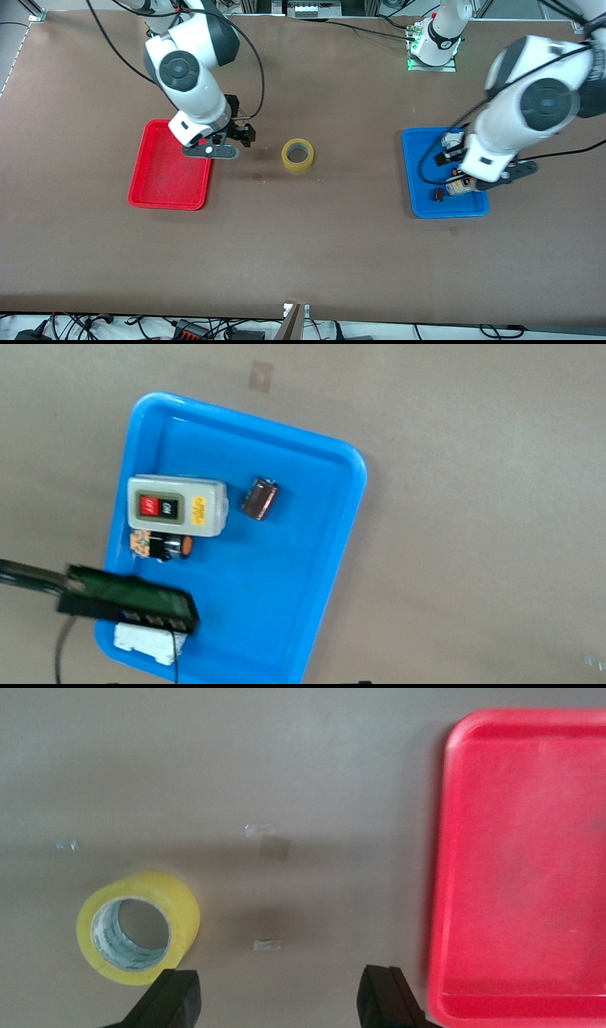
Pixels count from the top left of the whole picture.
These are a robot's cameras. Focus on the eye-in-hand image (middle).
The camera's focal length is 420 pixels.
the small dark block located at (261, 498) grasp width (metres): 0.028
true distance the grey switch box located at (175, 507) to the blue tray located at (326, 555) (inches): 6.7
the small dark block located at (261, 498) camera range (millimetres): 450
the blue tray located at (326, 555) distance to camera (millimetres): 455
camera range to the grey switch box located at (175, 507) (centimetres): 43.9
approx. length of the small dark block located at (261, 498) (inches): 1.7
